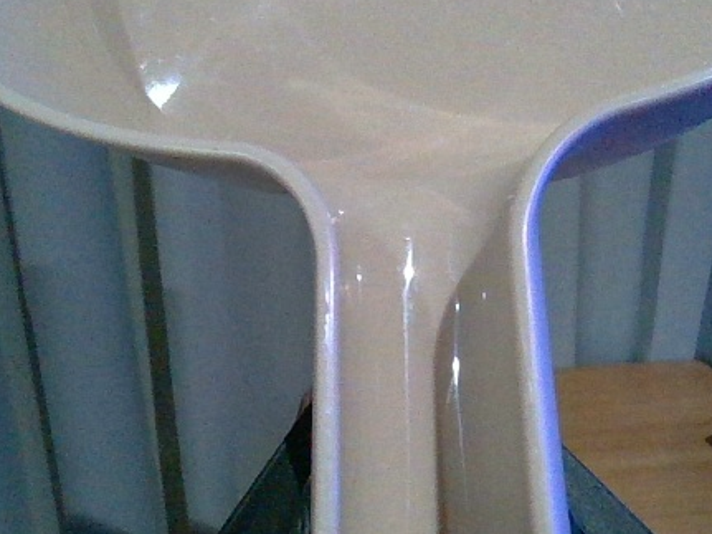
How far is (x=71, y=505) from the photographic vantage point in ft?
2.324

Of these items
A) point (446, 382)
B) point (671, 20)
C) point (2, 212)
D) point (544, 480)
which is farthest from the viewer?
point (2, 212)

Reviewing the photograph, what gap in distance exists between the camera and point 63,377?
67.8cm

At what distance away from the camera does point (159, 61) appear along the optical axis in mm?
184

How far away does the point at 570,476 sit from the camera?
3.54 inches

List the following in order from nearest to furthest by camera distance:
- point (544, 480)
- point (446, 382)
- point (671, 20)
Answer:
point (544, 480) < point (446, 382) < point (671, 20)

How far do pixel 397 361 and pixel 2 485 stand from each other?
73.4cm

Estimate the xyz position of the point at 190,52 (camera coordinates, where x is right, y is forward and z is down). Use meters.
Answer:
(-0.046, 0.184, -0.060)

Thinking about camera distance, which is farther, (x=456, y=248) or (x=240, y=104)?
(x=240, y=104)

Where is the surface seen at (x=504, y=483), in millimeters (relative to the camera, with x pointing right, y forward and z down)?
(17, 74, 25)

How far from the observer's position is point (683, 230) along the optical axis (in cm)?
76.3

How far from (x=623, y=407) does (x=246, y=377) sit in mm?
413

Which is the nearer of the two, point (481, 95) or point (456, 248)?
point (456, 248)

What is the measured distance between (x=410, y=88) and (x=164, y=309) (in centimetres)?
58.5

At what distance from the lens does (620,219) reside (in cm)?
77.1

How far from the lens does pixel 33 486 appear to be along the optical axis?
0.708 metres

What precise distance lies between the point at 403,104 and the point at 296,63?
1.27 inches

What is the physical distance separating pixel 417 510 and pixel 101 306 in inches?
25.53

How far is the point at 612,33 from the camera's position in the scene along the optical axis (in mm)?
161

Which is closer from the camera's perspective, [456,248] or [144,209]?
[456,248]

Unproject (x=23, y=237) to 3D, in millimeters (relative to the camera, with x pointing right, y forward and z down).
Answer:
(-326, 645, -29)

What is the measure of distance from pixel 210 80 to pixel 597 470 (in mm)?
545

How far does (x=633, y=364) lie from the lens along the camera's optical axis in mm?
818
